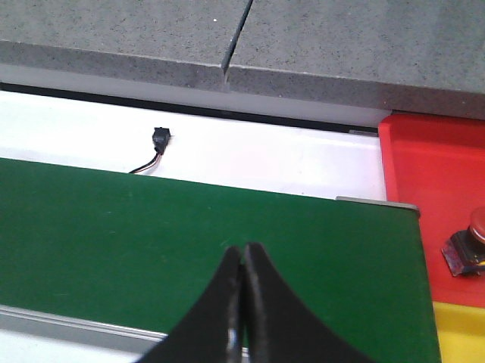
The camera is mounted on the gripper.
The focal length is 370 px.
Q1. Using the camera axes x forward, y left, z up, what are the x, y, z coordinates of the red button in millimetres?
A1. (342, -216, -42)

